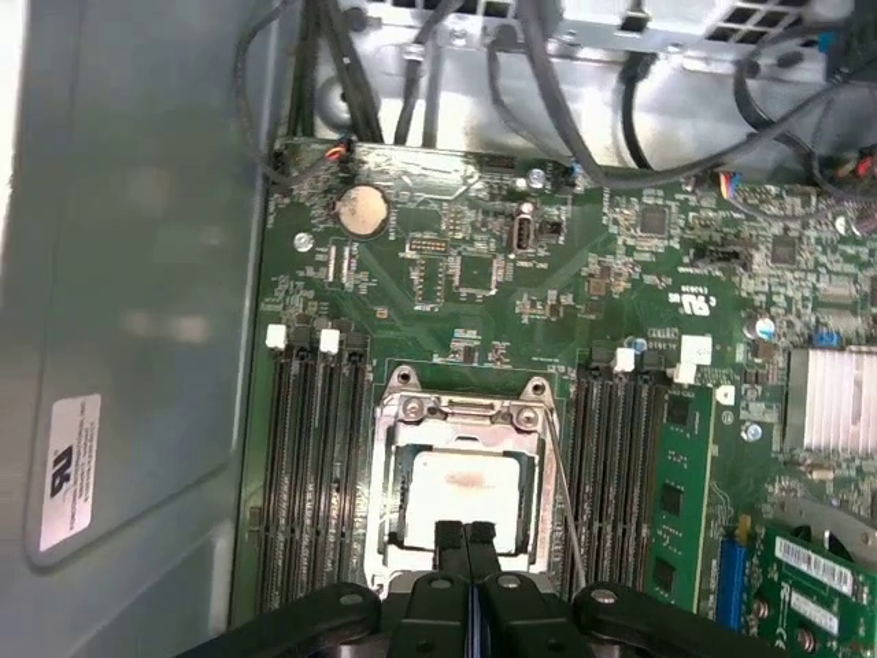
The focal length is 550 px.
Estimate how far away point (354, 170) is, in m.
0.227
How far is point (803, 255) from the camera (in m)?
0.232
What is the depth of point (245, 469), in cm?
22.2
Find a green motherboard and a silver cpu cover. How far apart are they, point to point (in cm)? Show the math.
Green motherboard: pixel (662, 307), depth ≈ 23.0 cm
Silver cpu cover: pixel (455, 458), depth ≈ 21.7 cm
Difference across the image ≈ 10.7 cm
Depth difference = 23.0 - 21.7 = 1.3 cm
Total distance = √(difference across the image² + depth difference²) = √(10.7² + 1.3²) = 10.8 cm
